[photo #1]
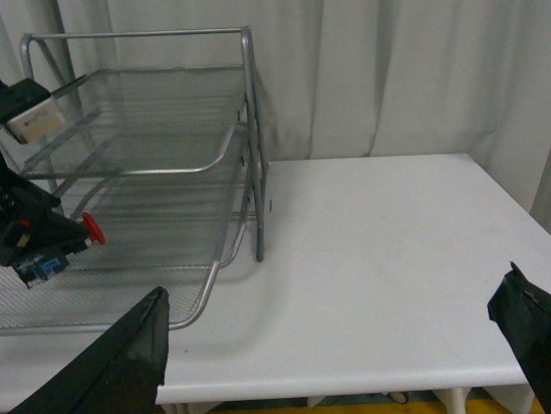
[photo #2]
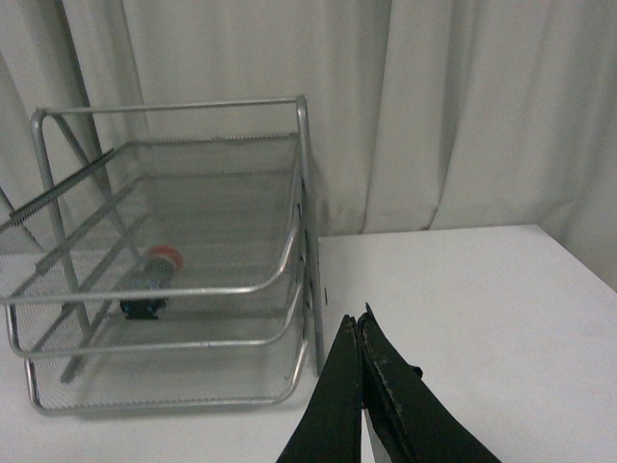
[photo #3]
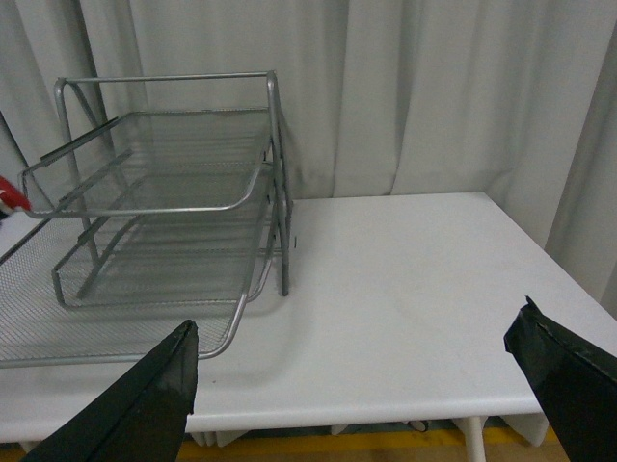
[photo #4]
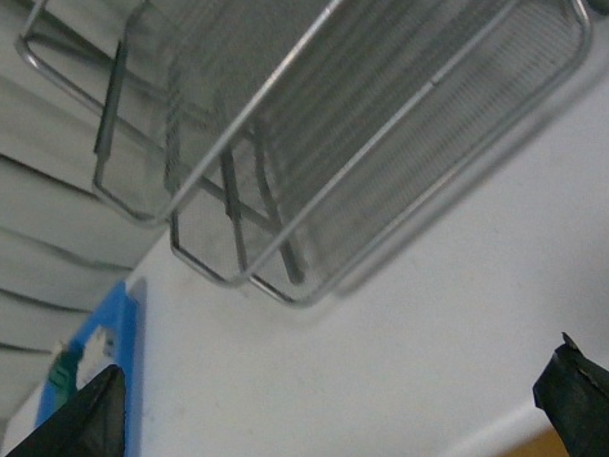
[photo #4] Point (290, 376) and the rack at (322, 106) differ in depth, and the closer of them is point (290, 376).
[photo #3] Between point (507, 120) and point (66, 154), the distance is 70.6 cm.
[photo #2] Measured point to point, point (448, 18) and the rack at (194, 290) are 45.5 cm apart.
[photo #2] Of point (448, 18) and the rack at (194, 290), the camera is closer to the rack at (194, 290).
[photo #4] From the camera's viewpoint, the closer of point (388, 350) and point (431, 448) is point (431, 448).
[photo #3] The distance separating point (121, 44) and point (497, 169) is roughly 70.1 cm.
